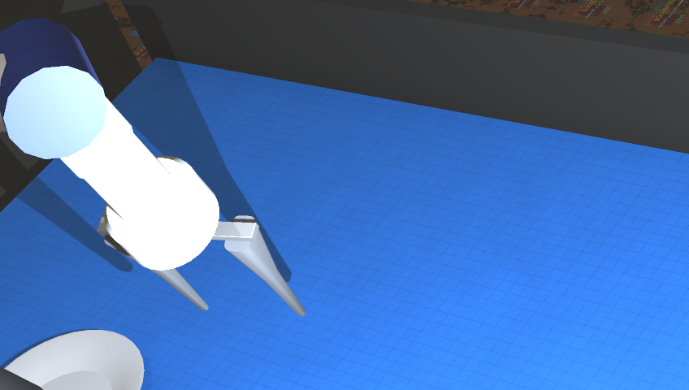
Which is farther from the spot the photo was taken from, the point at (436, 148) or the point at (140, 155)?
the point at (436, 148)

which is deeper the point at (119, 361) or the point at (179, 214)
the point at (119, 361)

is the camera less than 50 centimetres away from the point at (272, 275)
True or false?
false

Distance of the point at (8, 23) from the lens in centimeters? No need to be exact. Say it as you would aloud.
two hundred twelve centimetres

